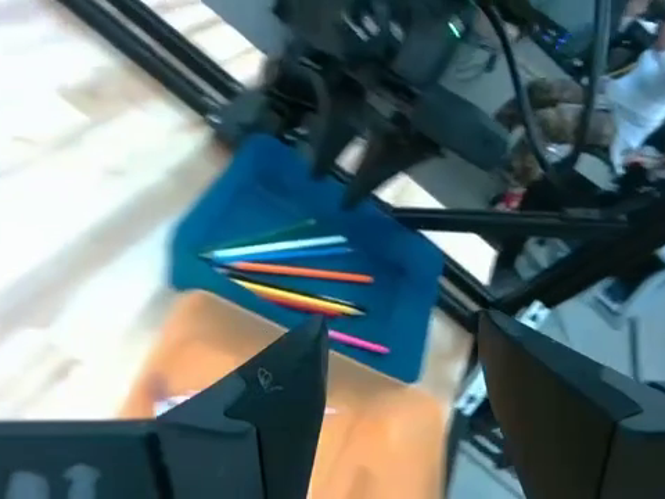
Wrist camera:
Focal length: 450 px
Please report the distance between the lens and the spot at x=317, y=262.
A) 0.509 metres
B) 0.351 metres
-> A
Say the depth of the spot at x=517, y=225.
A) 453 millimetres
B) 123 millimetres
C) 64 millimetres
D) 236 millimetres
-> A
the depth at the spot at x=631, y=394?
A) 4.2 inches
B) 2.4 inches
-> B
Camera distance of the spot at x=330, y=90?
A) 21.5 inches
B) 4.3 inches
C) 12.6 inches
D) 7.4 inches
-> C
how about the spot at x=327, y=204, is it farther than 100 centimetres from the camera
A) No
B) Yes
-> A
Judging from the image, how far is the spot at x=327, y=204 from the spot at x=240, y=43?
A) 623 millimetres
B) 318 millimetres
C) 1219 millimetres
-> B
